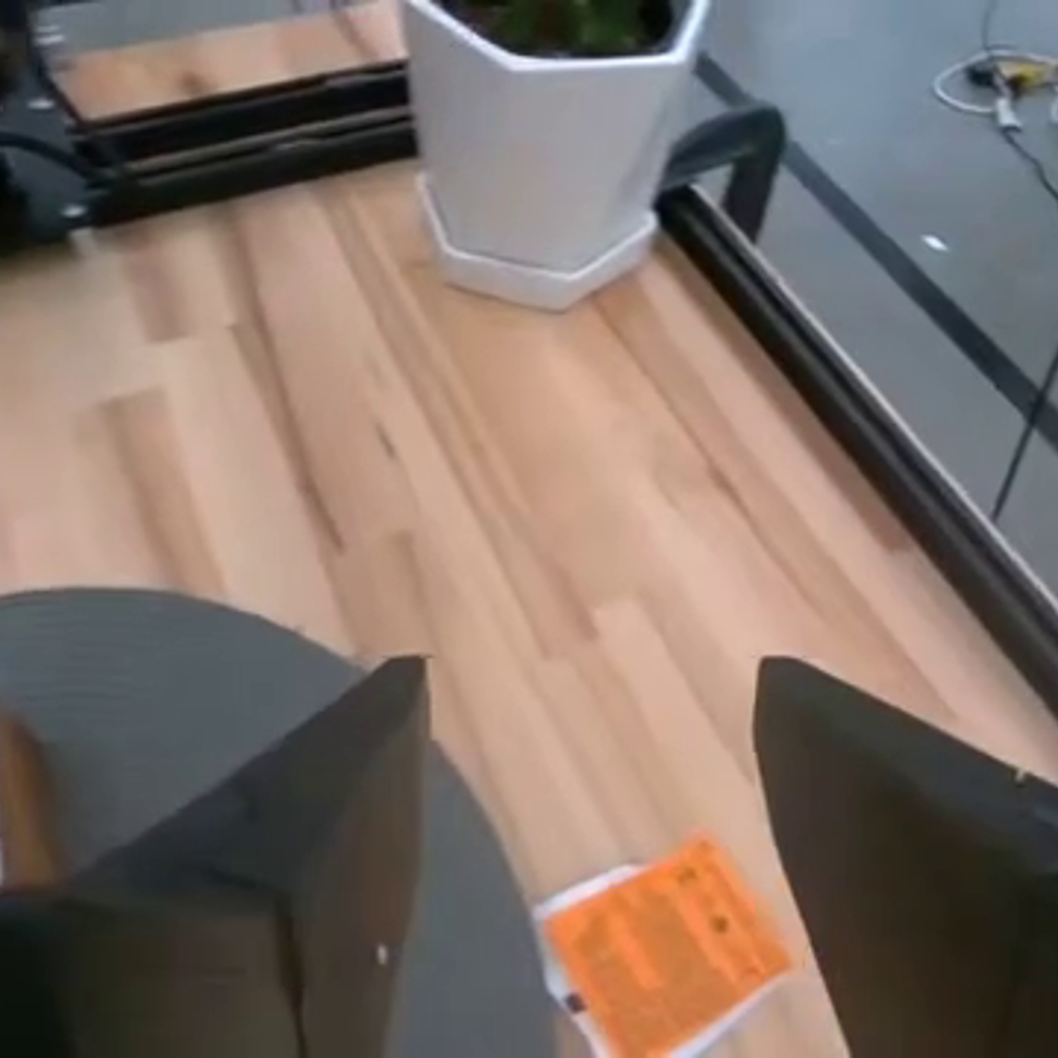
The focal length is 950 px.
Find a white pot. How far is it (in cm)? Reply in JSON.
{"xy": [542, 130], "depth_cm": 41.6}
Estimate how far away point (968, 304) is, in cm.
179.7
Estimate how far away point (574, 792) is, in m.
0.359
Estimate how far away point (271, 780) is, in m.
0.072
